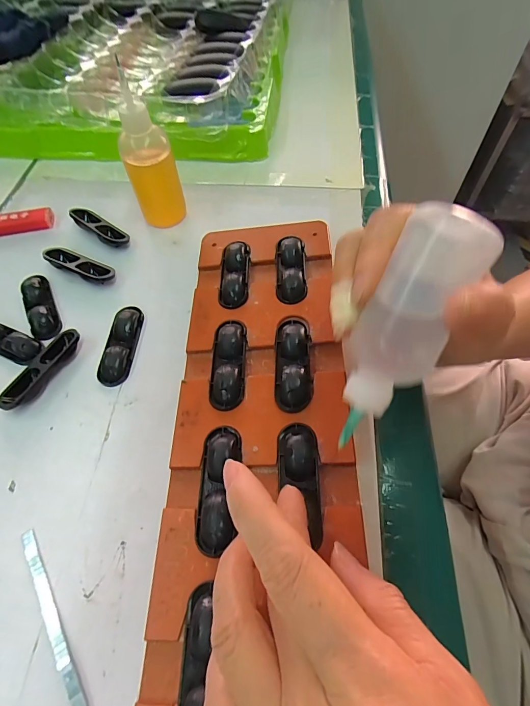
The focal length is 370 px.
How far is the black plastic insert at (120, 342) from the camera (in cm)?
24.8
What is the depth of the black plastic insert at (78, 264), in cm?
28.2
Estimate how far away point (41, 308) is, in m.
0.263
